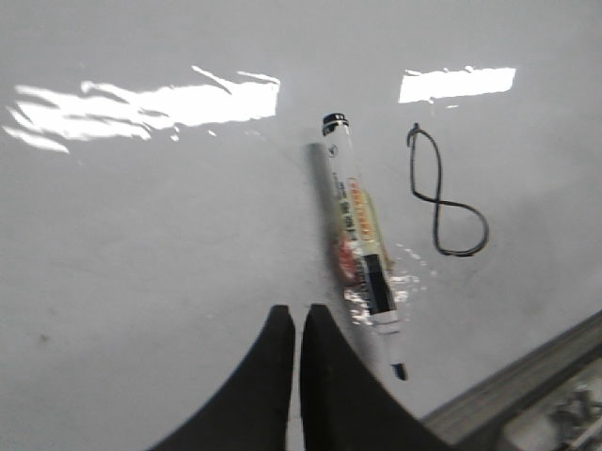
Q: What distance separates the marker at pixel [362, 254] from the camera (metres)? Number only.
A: 0.227
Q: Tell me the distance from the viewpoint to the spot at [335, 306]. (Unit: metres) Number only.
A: 0.233
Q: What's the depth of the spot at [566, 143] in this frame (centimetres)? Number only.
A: 40.3
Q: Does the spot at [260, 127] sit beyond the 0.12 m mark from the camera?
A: yep
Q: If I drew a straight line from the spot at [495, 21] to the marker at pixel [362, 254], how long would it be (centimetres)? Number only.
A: 29.6
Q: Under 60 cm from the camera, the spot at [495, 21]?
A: yep
